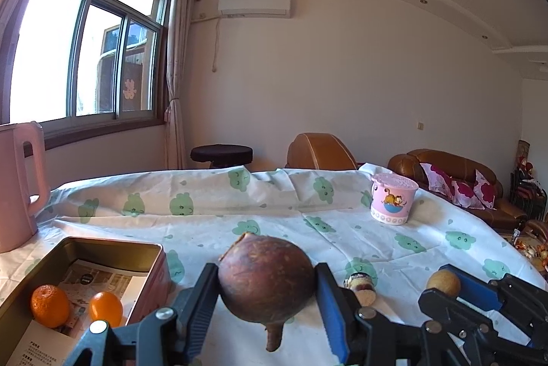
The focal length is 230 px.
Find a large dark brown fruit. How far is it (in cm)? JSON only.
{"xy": [267, 278], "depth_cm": 9.5}
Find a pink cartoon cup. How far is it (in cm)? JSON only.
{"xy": [394, 191], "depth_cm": 39.3}
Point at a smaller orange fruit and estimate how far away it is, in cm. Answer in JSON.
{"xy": [104, 305], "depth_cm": 15.8}
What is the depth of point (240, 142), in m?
2.477
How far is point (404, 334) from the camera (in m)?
0.066
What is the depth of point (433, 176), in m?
1.862
